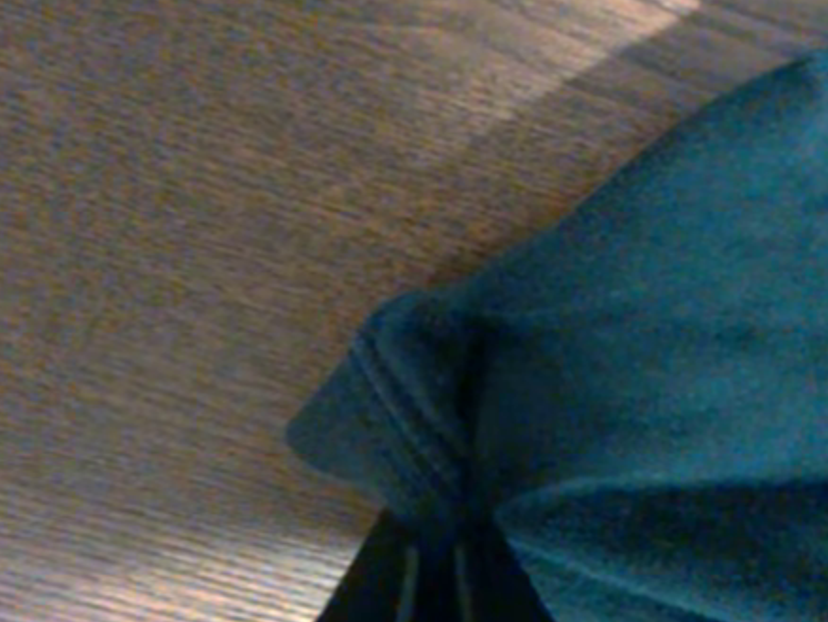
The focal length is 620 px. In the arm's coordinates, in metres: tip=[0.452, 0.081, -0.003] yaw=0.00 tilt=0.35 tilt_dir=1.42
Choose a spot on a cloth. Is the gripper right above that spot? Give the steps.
Cloth: at (717, 392)
Spot straight below the gripper: (429, 515)
Offset right in the image ≈ 0.047 m
Offset up in the image ≈ 0.021 m
Image right, in the arm's axes = (cos(yaw), sin(yaw)) = (cos(0.00), sin(0.00)) = (1.000, 0.000)
Image up, in the arm's axes = (-sin(yaw), cos(yaw)) = (0.000, 1.000)
Move = offset right × image right + offset up × image up = 0.047 × (1.000, 0.000) + 0.021 × (0.000, 1.000) = (0.047, 0.021) m
Goal = tip + move = (0.452, 0.081) + (0.047, 0.021) = (0.499, 0.102) m
Distance to move = √(0.047² + 0.021²) = 0.051 m
Lined up (within 0.02 m)? 0.051 ≥ 0.02, so no
